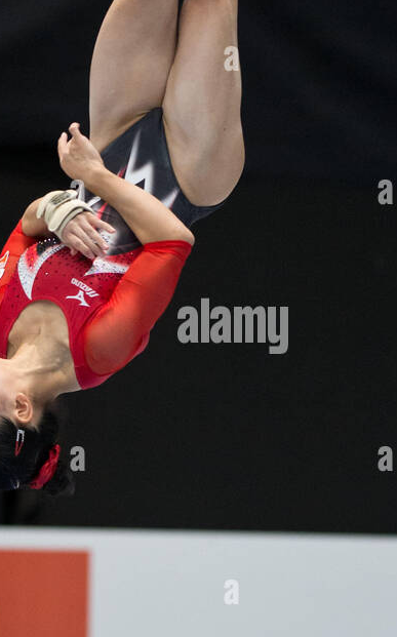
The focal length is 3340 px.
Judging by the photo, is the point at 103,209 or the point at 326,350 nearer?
the point at 103,209

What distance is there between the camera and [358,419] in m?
12.4

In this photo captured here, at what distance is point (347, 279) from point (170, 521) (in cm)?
113

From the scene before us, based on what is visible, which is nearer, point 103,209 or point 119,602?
point 103,209

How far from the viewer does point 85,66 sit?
12256 millimetres

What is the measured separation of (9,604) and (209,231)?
158 cm

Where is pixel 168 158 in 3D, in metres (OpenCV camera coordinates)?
(-0.08, -0.44, 9.14)

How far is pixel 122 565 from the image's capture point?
39.7 feet

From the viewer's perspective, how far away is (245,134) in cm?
1229

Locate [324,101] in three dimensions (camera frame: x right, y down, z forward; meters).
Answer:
(0.47, -0.80, 12.34)

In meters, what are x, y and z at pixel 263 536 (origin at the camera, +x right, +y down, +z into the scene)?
(0.24, 0.80, 12.20)

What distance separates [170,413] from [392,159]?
1.25 m

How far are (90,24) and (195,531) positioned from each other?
74.9 inches

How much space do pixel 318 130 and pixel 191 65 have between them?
3.32m

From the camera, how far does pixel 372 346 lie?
12.5m

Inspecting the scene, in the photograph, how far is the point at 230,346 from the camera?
12406 mm

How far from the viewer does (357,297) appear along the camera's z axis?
12466 millimetres

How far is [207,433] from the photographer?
12386 millimetres

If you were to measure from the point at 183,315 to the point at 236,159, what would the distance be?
3.18 metres

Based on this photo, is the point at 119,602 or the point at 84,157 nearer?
the point at 84,157

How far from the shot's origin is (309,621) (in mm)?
12105
